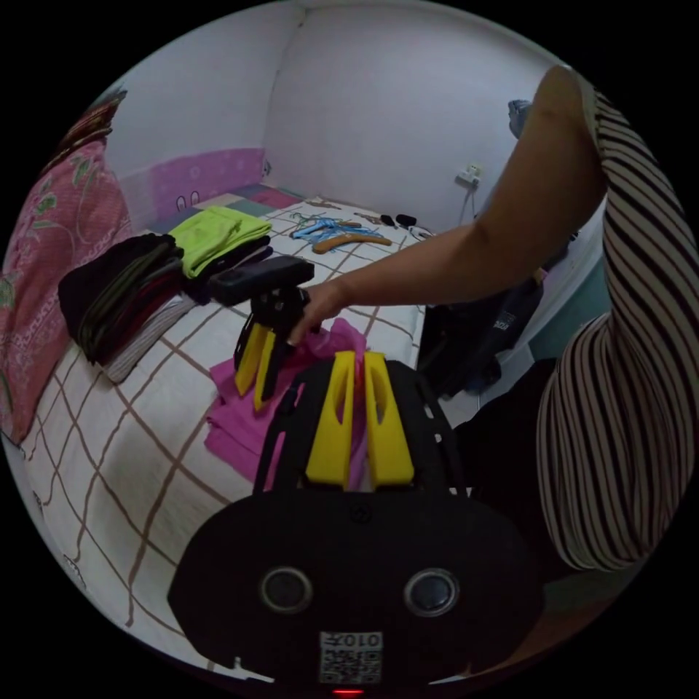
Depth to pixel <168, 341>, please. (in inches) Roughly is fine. Around 17 inches.
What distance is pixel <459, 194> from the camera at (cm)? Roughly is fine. I'd say 111 centimetres.
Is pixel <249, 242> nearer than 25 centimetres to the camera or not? No
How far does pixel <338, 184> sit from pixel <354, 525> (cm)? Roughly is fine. roughly 199 centimetres
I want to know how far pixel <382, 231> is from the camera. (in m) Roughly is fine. Approximately 1.20 metres.
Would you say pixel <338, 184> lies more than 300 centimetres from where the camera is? No
